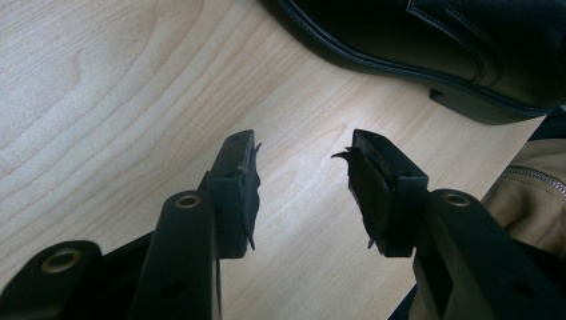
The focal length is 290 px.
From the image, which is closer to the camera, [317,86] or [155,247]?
[155,247]

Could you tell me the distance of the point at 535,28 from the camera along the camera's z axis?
0.479ft

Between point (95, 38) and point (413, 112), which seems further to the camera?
point (413, 112)

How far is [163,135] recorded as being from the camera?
16.8 cm

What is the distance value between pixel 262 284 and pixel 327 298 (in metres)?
0.047

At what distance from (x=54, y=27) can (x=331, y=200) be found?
0.190 m

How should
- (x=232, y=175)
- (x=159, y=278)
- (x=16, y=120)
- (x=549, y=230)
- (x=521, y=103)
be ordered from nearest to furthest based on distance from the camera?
1. (x=159, y=278)
2. (x=232, y=175)
3. (x=16, y=120)
4. (x=521, y=103)
5. (x=549, y=230)

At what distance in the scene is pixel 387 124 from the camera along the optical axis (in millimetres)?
212

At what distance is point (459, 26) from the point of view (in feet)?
0.495

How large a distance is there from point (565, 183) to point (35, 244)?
1.316 ft

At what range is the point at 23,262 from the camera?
5.82 inches

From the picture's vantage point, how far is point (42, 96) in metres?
0.152

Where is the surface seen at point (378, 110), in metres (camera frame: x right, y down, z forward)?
(0.069, -0.037, 0.210)

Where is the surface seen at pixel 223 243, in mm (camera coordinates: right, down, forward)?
(-17, 24, 85)

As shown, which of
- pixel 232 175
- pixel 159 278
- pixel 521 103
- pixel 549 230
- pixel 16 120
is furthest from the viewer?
pixel 549 230

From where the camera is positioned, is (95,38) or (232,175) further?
(95,38)

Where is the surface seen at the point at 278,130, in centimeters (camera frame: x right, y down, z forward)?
(-0.3, -2.0, 18.8)

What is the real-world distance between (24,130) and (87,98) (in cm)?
3.4

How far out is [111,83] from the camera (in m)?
0.161

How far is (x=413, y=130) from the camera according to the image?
8.60 inches

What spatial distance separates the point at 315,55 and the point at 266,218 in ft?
0.373

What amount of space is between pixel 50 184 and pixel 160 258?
136mm

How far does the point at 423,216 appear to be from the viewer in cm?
7.8
